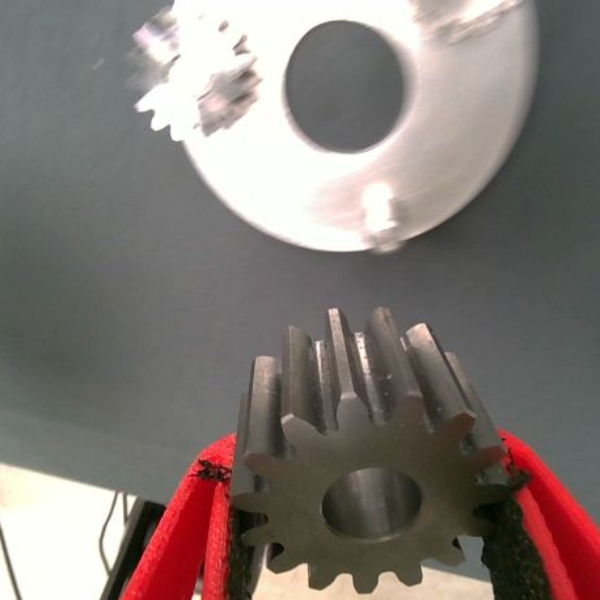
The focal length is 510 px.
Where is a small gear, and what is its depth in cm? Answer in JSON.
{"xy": [370, 452], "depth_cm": 7.1}
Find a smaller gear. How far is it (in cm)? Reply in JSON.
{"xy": [198, 79], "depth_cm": 18.9}
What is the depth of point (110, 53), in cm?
19.6
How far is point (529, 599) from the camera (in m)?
0.067
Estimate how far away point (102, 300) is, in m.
0.265
